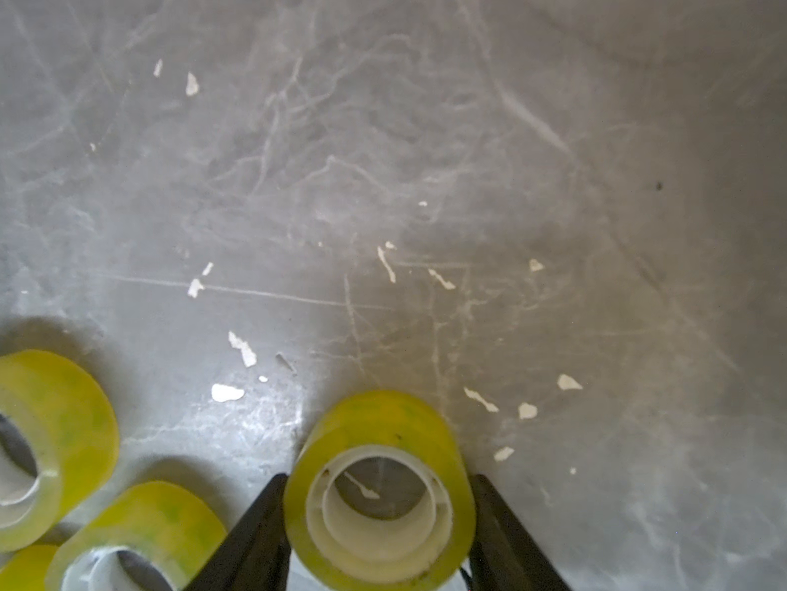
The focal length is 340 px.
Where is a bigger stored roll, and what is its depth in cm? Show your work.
Pixel: (372, 557)
Opposite edges: (285, 494), (471, 494)
Apparent span = 471 - 285 = 186 px
Real span ≈ 4.6 cm
Distance from the camera = focal length * real span / apparent span = 340 * 4.6 / 186 = 8.4 cm
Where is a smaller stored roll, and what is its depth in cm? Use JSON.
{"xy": [159, 524], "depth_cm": 9.4}
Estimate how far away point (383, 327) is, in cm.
9.3
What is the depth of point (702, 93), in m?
0.079
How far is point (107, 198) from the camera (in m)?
0.093
